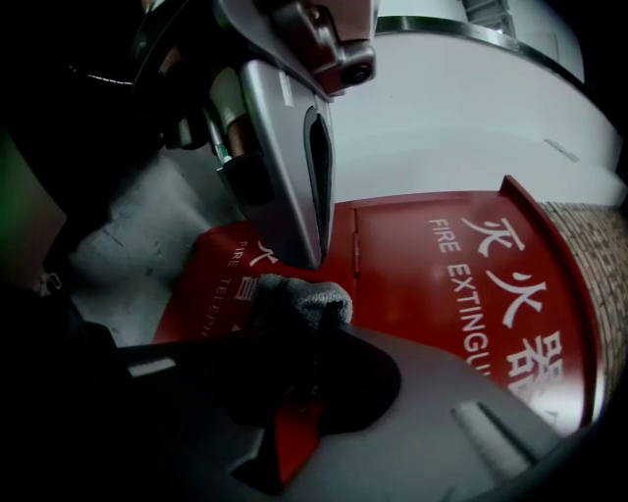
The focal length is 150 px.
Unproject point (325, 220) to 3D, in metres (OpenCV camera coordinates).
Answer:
(0.009, -0.017, 0.095)

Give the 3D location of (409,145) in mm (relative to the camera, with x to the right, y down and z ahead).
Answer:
(237, -243, 278)

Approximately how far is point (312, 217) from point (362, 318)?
0.082m

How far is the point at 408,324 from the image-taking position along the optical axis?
0.084m

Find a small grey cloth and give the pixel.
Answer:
(299,299)

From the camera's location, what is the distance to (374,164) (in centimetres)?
33.4

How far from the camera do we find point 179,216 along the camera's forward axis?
0.264 meters

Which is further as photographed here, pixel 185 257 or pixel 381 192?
pixel 381 192

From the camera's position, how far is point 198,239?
0.977 ft

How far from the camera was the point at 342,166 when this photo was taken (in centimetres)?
35.6

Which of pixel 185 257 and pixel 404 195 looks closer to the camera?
pixel 404 195

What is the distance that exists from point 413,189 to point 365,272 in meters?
0.374

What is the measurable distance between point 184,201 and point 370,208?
1.269 ft

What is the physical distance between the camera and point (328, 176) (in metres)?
0.092

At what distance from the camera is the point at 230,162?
4.6 cm

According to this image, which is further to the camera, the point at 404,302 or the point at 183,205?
the point at 183,205

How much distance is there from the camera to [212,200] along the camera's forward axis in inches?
13.67

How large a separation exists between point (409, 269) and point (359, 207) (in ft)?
0.313
